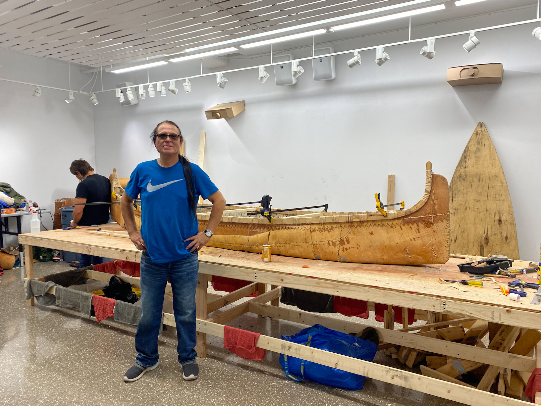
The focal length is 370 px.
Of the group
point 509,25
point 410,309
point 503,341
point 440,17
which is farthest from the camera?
point 440,17

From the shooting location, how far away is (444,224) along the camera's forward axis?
2.43 meters

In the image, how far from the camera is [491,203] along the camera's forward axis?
175 inches

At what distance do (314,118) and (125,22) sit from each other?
2.89 meters

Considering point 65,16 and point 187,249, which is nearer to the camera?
point 187,249

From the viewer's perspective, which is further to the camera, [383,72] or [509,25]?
[383,72]

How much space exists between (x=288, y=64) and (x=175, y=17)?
190cm

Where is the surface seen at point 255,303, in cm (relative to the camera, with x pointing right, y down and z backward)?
(-14, 91, -337)

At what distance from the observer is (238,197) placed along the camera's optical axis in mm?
6645

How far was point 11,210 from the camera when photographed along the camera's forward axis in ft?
20.1

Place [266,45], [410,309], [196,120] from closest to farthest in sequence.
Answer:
[410,309]
[266,45]
[196,120]

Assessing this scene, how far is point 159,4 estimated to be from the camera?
4.10m

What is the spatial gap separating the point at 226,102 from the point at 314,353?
5252 mm

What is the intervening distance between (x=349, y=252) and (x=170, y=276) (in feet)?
4.22

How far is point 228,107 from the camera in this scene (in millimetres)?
6195

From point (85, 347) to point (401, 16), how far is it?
4.57m

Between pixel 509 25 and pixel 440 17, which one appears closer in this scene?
pixel 509 25

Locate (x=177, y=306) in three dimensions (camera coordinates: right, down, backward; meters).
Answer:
(-0.65, 0.72, -2.57)

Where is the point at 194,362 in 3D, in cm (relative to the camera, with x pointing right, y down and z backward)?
(-55, 115, -268)

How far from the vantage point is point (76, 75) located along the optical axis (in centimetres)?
827

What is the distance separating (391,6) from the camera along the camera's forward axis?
4.14m

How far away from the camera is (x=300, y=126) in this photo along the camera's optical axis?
5914 millimetres

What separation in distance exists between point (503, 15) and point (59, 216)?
8.04m
